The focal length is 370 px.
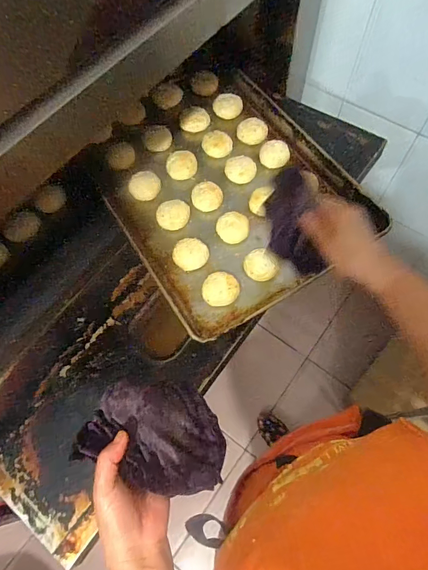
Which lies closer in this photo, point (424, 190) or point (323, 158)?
point (323, 158)

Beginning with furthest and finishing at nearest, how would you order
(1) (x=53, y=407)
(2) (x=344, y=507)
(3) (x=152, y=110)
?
(3) (x=152, y=110) → (1) (x=53, y=407) → (2) (x=344, y=507)

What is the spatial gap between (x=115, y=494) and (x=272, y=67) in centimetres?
82.8

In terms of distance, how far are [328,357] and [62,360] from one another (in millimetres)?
1072

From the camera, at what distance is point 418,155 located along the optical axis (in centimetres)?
98.8

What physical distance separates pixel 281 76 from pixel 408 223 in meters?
0.639

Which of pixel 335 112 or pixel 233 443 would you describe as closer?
pixel 335 112

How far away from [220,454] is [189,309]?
276 millimetres

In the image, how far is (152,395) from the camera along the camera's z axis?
1.412 feet

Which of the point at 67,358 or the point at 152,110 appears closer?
the point at 67,358

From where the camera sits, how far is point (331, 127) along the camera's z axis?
82.5 centimetres

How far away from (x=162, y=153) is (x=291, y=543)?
737mm

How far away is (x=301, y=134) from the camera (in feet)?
2.486

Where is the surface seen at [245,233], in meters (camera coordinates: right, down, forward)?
(0.056, -0.093, 0.671)

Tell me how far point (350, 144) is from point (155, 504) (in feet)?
2.543

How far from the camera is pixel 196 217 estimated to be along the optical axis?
2.409 feet

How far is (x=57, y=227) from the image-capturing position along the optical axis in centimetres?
72.3

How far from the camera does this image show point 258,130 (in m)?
0.789

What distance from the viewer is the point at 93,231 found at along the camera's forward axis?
73.3 cm

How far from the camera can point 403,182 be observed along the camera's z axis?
3.534ft

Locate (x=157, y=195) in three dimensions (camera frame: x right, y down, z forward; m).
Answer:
(-0.112, -0.178, 0.740)

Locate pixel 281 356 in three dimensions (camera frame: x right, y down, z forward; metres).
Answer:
(0.268, 0.285, 1.486)

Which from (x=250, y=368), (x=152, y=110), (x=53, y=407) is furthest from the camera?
(x=250, y=368)
